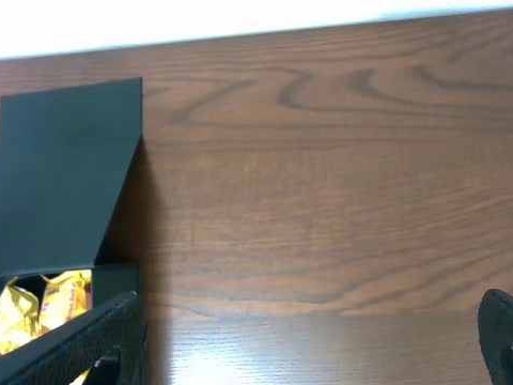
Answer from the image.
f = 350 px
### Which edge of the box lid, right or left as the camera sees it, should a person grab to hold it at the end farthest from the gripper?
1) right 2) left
2) left

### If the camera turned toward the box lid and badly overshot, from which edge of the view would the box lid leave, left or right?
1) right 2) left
1) right

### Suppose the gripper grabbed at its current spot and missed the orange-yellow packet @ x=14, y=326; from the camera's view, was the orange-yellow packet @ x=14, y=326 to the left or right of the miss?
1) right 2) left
2) left

